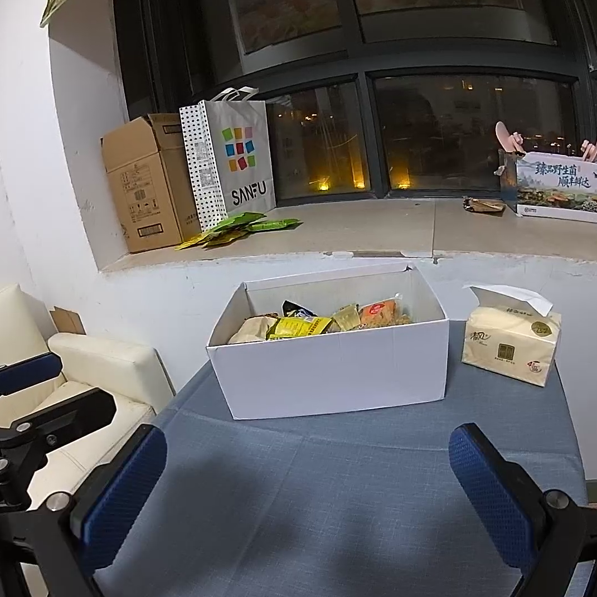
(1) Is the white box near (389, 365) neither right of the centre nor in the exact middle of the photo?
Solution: no
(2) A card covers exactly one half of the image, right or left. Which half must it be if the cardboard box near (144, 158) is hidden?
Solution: left
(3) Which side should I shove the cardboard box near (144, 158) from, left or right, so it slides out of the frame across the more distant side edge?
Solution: left
